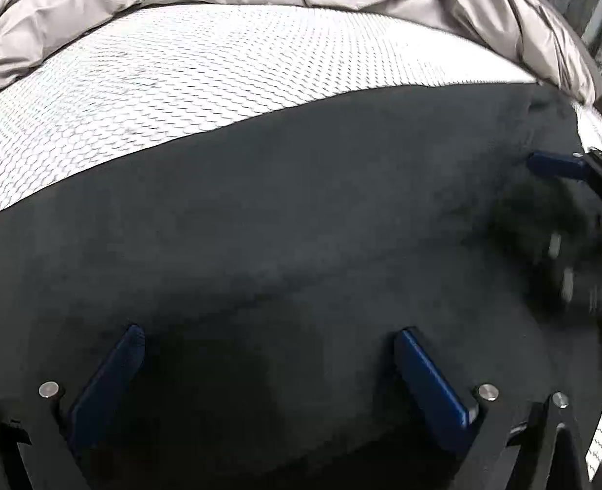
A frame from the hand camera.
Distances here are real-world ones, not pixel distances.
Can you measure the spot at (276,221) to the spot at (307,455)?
about 10 centimetres

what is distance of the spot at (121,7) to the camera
about 31 centimetres

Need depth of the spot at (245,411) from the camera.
about 10 centimetres

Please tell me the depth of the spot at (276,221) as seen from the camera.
about 13 centimetres

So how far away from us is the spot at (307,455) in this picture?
about 9 centimetres

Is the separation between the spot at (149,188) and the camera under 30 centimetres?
yes

